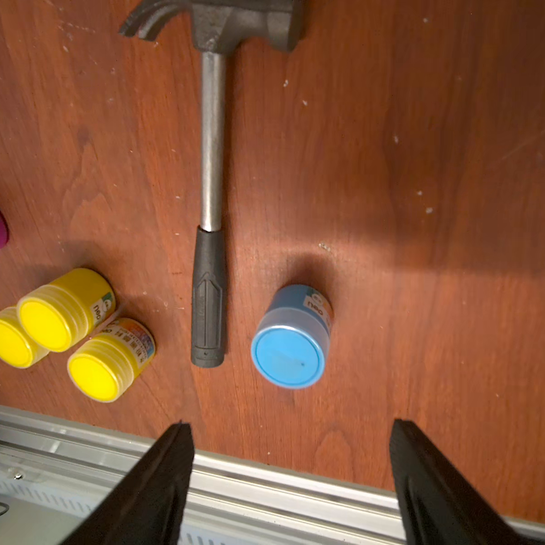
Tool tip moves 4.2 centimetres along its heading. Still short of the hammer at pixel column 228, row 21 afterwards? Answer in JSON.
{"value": true}
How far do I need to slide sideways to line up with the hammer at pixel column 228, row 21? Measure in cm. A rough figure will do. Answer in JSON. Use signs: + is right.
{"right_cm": -2}
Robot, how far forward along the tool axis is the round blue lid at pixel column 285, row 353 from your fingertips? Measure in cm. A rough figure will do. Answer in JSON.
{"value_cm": 4}
